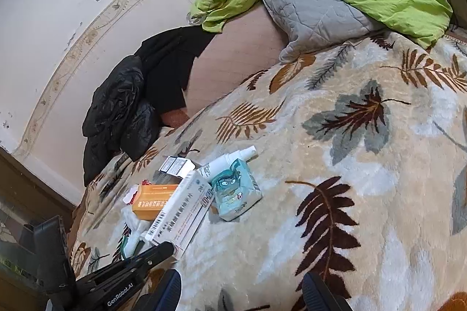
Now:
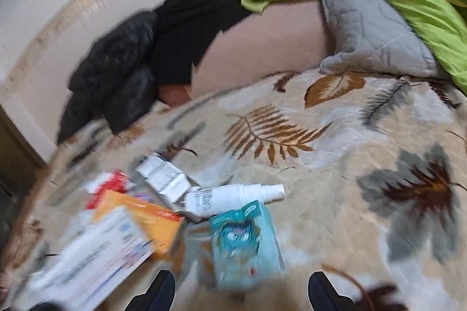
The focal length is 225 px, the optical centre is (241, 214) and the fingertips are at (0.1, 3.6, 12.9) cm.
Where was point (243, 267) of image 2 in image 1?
[232, 195]
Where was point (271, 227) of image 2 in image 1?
[247, 169]
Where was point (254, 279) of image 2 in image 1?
[241, 200]
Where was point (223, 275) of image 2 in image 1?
[221, 206]
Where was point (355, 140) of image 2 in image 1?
[299, 101]
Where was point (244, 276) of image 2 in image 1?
[234, 200]
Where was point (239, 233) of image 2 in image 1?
[229, 180]
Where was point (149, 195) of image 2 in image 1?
[169, 181]
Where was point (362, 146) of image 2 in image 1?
[304, 103]
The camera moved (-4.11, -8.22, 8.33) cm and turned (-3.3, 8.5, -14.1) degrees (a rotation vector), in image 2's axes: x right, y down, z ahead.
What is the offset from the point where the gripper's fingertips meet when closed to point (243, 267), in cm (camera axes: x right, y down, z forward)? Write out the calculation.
Match in image 1: (232, 195)
Lens distortion: small
With the camera's turn undone = (232, 195) rotated by (3.3, -8.5, 14.1) degrees = (205, 176)
Parallax in y = 176 − 267 = -91 px
Pixels from centre = 176 − 214 = -38 px
Depth = (focal length × move down − pixels from centre × move ahead) ÷ parallax = (225 × (-8.22) − (-38) × 8.33) ÷ (-91) = (-1849.5 − (-316.54)) ÷ (-91) = -1532.96 ÷ (-91) = 16.8 cm
Right of the camera = (x − centre x) × depth ÷ focal length = (243 − 241) × 16.8 ÷ 225 = 0.1 cm
Down from the camera = (y − centre y) × depth ÷ focal length = (267 − 214) × 16.8 ÷ 225 = 4.0 cm
From the fingertips = (right, down, depth) − fingertips = (0.1, 4.0, 16.8) − (0.1, 3.6, 12.9) = (0.0, 0.4, 3.9) cm
Between the fingers? no
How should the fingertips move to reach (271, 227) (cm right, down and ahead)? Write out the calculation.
Match in image 1: (247, 169)
Lens distortion: small
With the camera's turn undone = (247, 169) rotated by (3.3, -8.5, 14.1) degrees = (226, 154)
Parallax in y = 154 − 227 = -73 px
Pixels from centre = 154 − 214 = -60 px
Depth = (focal length × move down − pixels from centre × move ahead) ÷ parallax = (225 × (-8.22) − (-60) × 8.33) ÷ (-73) = (-1849.5 − (-499.8)) ÷ (-73) = -1349.7 ÷ (-73) = 18.5 cm
Right of the camera = (x − centre x) × depth ÷ focal length = (271 − 241) × 18.5 ÷ 225 = 2.5 cm
Down from the camera = (y − centre y) × depth ÷ focal length = (227 − 214) × 18.5 ÷ 225 = 1.1 cm
From the fingertips = (right, down, depth) − fingertips = (2.5, 1.1, 18.5) − (0.1, 3.6, 12.9) = (2.4, -2.5, 5.6) cm
Between the fingers? no
